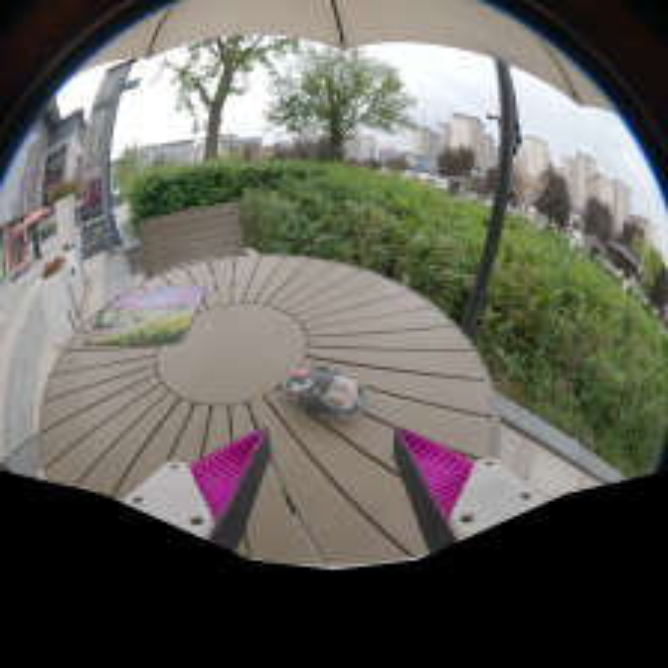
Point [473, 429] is 0.0 cm above the tabletop.
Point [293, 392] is 1.7 cm above the tabletop.
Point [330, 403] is 2.4 cm above the tabletop.
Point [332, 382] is 3.2 cm above the tabletop.
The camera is 25.3 cm above the tabletop.
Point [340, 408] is 2.2 cm above the tabletop.
